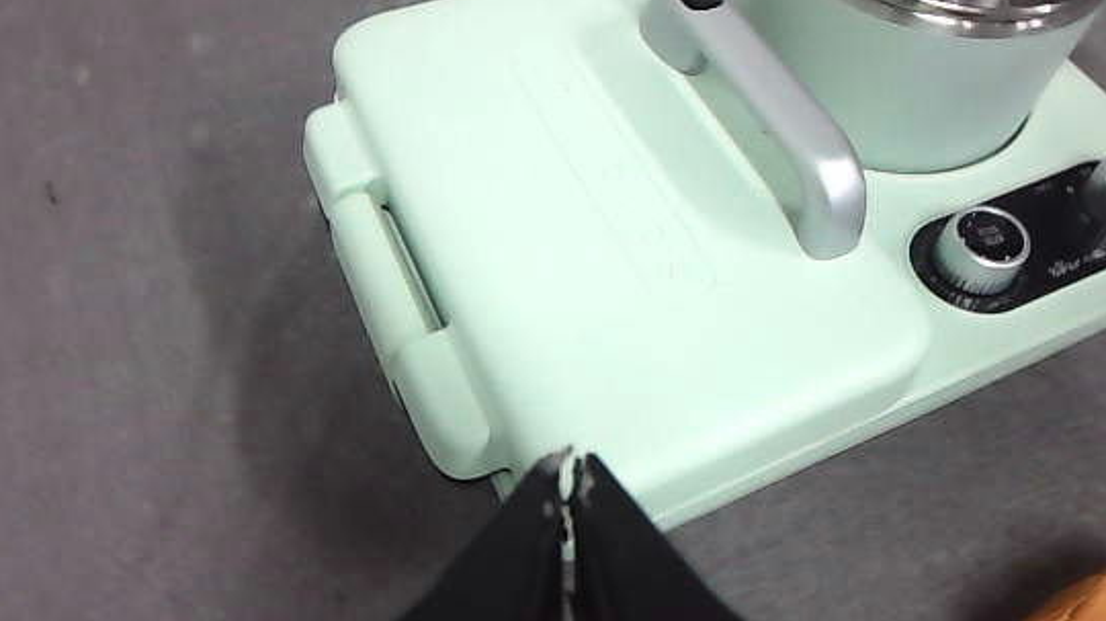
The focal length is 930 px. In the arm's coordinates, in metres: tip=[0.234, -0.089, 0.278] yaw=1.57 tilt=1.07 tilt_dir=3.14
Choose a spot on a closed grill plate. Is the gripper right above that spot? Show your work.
Closed grill plate: pixel (615, 210)
Where the gripper would land: below the image
Offset right in the image ≈ 0.018 m
Offset up in the image ≈ 0.196 m
Image right, in the arm's axes = (cos(yaw), sin(yaw)) = (cos(1.57), sin(1.57)) = (0.001, 1.000)
Image up, in the arm's axes = (-sin(yaw), cos(yaw)) = (-1.000, 0.001)
Move = offset right · image right + offset up · image up = 0.018 · (0.001, 1.000) + 0.196 · (-1.000, 0.001) = (-0.196, 0.018) m
New position = tip + move = (0.234, -0.089) + (-0.196, 0.018) = (0.038, -0.071) m
Length of the move = √((-0.196)² + 0.018²) = 0.197 m
Lined up (within 0.02 m)? 0.197 ≥ 0.02, so no
